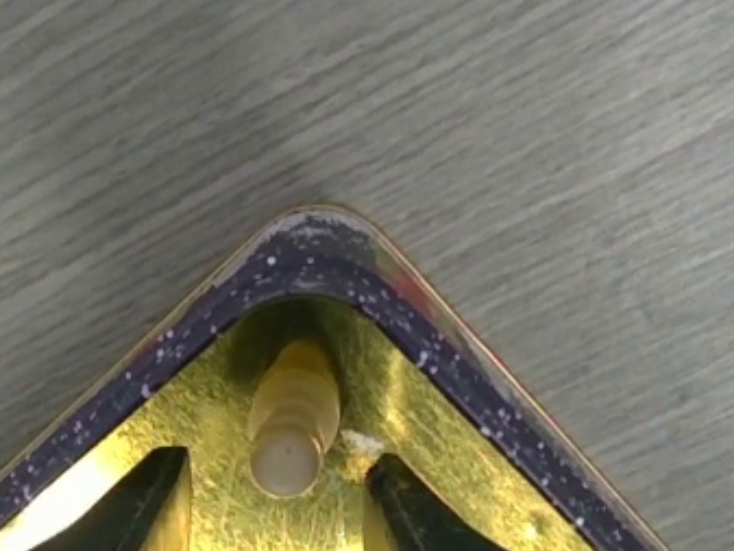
is the surface at (504, 112) closer than 10 centimeters to the camera -> No
What's the depth of the surface at (634, 223) in this frame? Give it in cm. -> 16.8 centimeters
Find the depth of the surface at (101, 70). Give it in cm. -> 16.1 centimeters
Is the surface at (225, 292) nearer the camera than the surface at (473, 127) is? -> Yes
